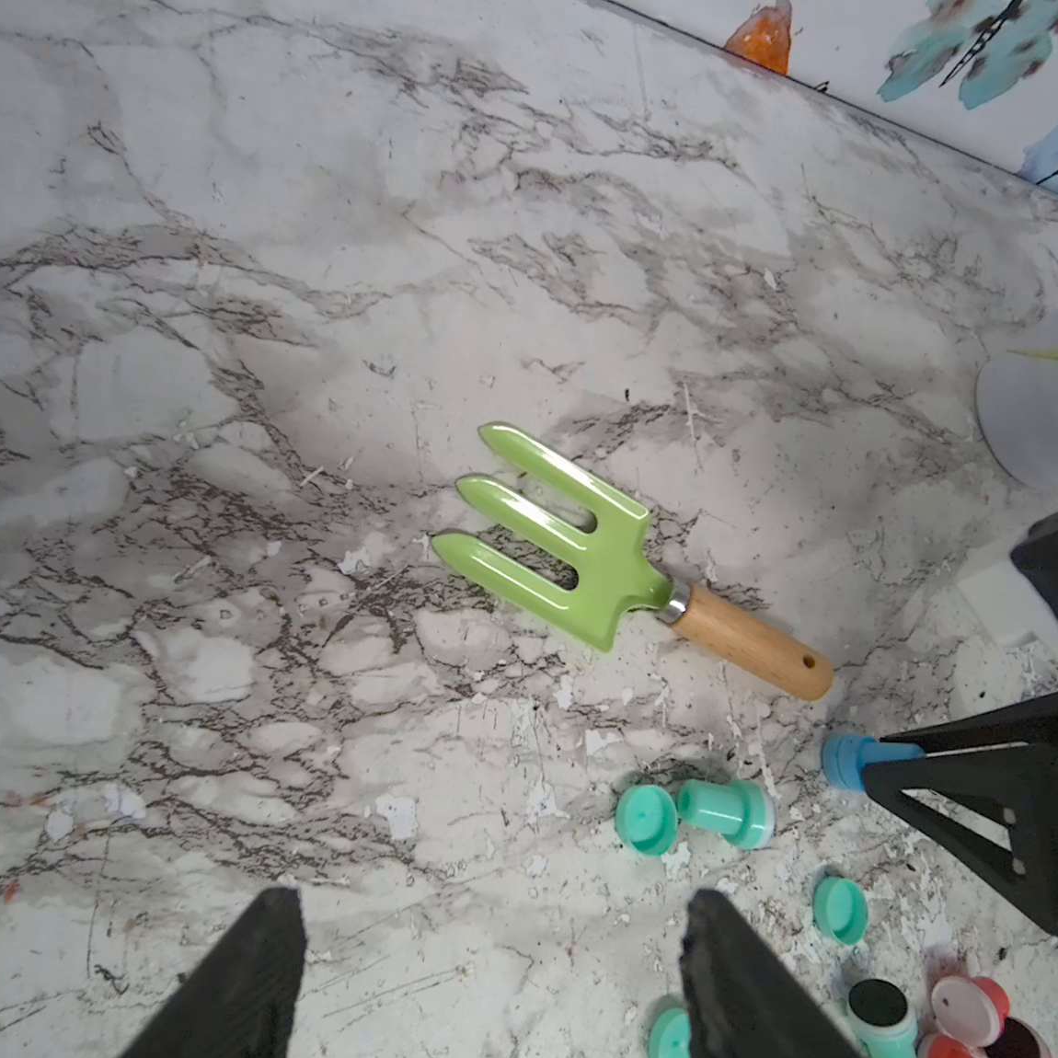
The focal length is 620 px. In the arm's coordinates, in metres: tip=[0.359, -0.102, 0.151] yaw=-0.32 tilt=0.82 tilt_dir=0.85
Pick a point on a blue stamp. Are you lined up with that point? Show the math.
Blue stamp: at (843, 760)
Going straight down, the gripper lands at: (331, 819)
Gap right in the image ≈ 0.226 m
Gap up in the image ≈ 0.017 m
Image right, in the arm's axes = (cos(yaw), sin(yaw)) = (cos(-0.32), sin(-0.32)) = (0.949, -0.315)
Image up, in the arm's axes = (-sin(yaw), cos(yaw)) = (0.315, 0.949)
Move = gap right × image right + gap up × image up = 0.226 × (0.949, -0.315) + 0.017 × (0.315, 0.949) = (0.220, -0.055) m
Goal = tip + move = (0.359, -0.102) + (0.220, -0.055) = (0.579, -0.157) m
Distance to move = √(0.220² + (-0.055)²) = 0.227 m
Lined up (within 0.02 m)? 0.227 ≥ 0.02, so no
